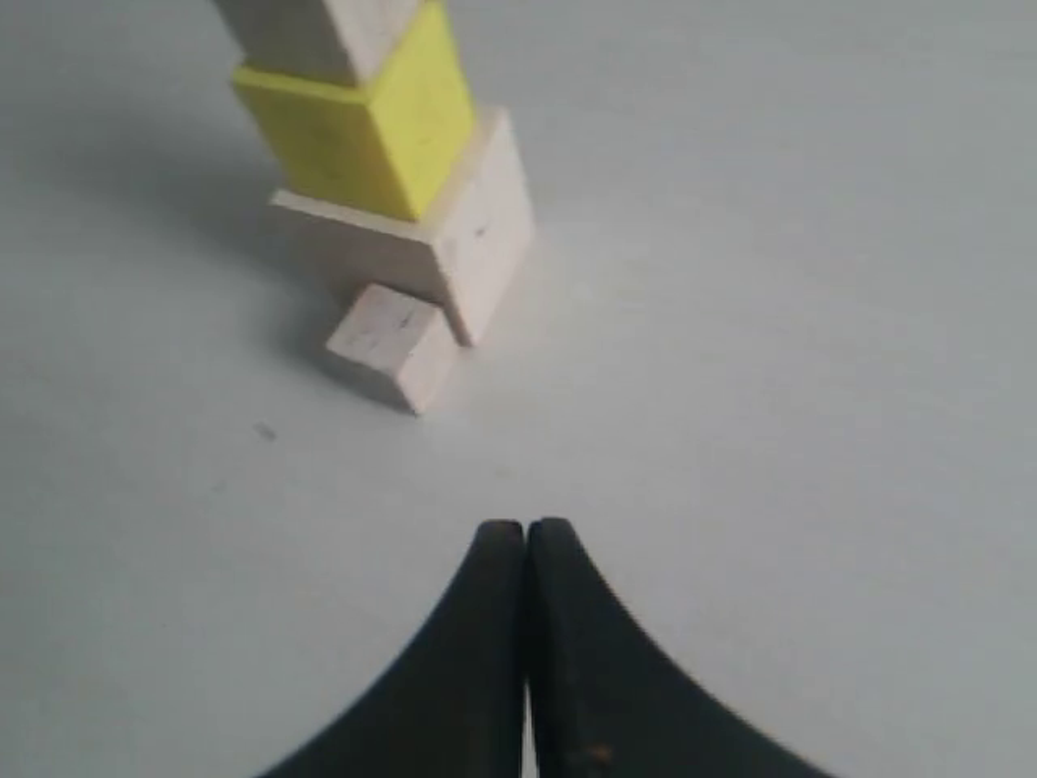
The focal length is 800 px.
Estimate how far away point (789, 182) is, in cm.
40.8
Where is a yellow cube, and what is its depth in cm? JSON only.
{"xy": [376, 146], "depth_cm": 29.3}
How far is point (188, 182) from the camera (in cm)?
48.1
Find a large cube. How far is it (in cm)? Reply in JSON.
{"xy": [456, 260], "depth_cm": 33.8}
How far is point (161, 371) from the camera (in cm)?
41.0
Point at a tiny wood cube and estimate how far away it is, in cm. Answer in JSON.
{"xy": [394, 344], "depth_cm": 34.4}
